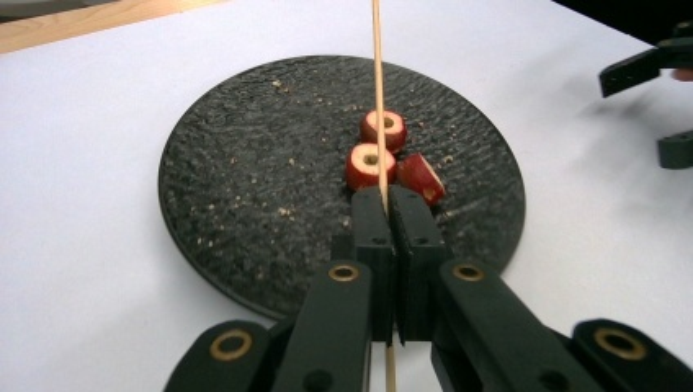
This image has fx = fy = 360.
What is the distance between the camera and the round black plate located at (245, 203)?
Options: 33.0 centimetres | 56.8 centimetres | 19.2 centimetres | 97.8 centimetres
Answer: 19.2 centimetres
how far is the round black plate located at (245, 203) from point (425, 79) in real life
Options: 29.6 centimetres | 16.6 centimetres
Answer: 16.6 centimetres
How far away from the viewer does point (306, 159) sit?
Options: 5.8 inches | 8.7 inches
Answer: 8.7 inches
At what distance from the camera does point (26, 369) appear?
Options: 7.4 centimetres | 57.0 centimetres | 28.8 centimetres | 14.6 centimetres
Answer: 14.6 centimetres
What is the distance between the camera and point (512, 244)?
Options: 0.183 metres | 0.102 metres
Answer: 0.183 metres
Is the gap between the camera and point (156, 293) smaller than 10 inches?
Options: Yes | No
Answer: Yes
